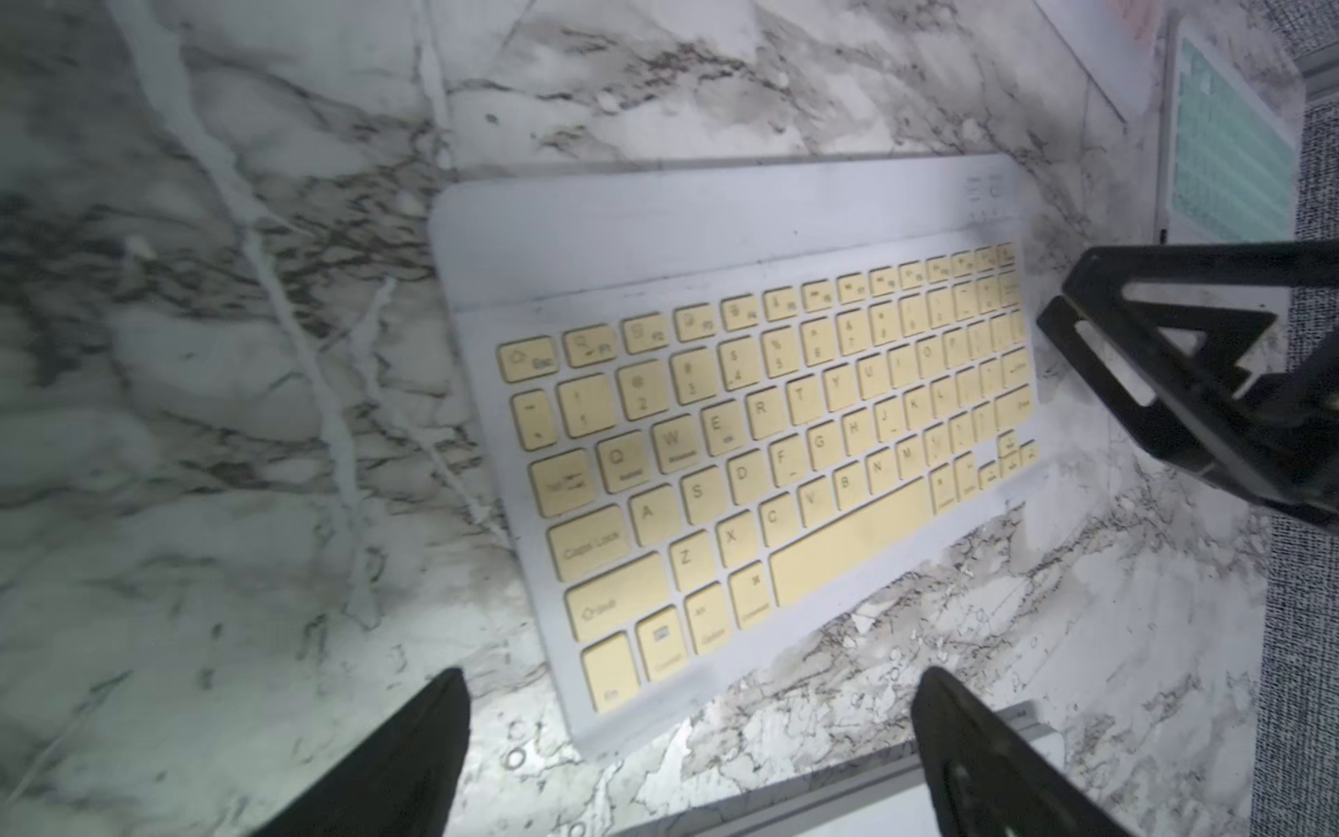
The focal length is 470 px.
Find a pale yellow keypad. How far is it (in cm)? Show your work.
Location: (527, 358)
Edges: (499, 365), (555, 353)
Span in pixels = √((555 - 499)² + (365 - 353)²) = 57 px
Physical span ≈ 1.4 cm
Depth = focal length × physical span / span in pixels = 470 × 1.4 / 57 = 11.5 cm
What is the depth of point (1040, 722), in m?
0.244
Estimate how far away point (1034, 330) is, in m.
0.234
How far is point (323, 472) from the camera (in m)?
0.102
